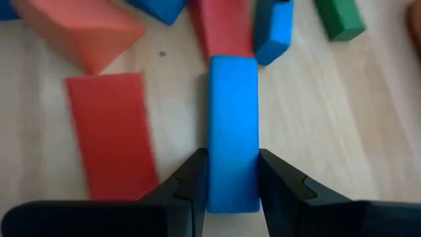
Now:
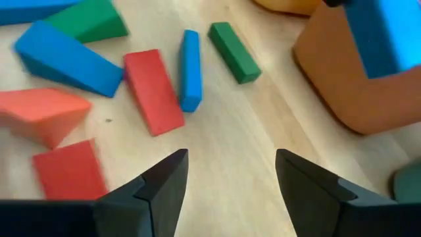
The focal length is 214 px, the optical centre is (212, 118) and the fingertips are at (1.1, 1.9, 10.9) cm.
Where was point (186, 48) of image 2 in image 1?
out of view
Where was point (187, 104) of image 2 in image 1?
[264, 53]
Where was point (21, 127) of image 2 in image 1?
[57, 37]
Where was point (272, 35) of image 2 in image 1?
out of view
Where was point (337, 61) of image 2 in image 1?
out of view
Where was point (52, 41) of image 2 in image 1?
out of view
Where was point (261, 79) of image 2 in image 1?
[358, 41]
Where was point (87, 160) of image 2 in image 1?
[130, 99]
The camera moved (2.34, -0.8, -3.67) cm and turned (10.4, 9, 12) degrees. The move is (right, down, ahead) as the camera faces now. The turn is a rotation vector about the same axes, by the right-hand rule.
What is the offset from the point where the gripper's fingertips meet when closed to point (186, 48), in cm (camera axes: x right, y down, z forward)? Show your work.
Match in image 1: out of view, so can't triangulate
Depth by eye ≈ 18.7 cm
Right of the camera = (x - centre x) · depth / focal length = (186 - 212) · 18.7 / 214 = -2.3 cm
Down from the camera = (y - centre y) · depth / focal length = (48 - 118) · 18.7 / 214 = -6.1 cm
From the fingertips = (right, down, depth) - fingertips = (-2.3, -6.1, 18.7) - (1.1, 1.9, 10.9) = (-3.4, -8.0, 7.8) cm
Would closing now pinch that exact spot? no
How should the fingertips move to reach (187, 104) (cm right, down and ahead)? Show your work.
Match in image 1: (264, 53)
Lens distortion: small
With the camera's turn undone = (264, 53) rotated by (-10.4, -9, -12) degrees = (219, 89)
Disparity in x = 219 - 187 = 32 px
Pixels from centre = 219 - 212 = 7 px
Depth = (focal length · move right - pixels from centre · move ahead) / disparity = (214 · 2.34 - 7 · (-3.67)) / 32 = (500.76 - (-25.69)) / 32 = 526.45 / 32 = 16.5 cm
Right of the camera = (x - centre x) · depth / focal length = (187 - 212) · 16.5 / 214 = -1.9 cm
Down from the camera = (y - centre y) · depth / focal length = (104 - 118) · 16.5 / 214 = -1.1 cm
From the fingertips = (right, down, depth) - fingertips = (-1.9, -1.1, 16.5) - (1.1, 1.9, 10.9) = (-3.0, -3.0, 5.6) cm
Would closing now pinch that exact spot? no
